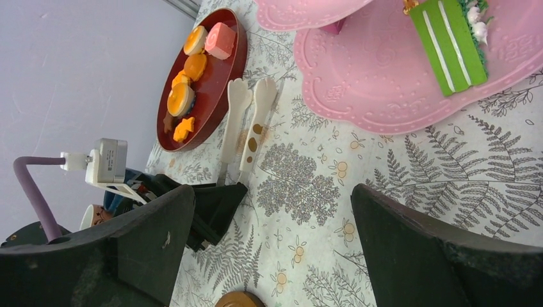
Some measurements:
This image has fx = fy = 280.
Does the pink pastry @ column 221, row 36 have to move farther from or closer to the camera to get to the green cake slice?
closer
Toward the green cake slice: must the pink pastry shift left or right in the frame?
right
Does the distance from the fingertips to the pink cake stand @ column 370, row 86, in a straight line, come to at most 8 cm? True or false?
false
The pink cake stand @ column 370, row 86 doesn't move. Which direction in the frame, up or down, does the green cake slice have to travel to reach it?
down
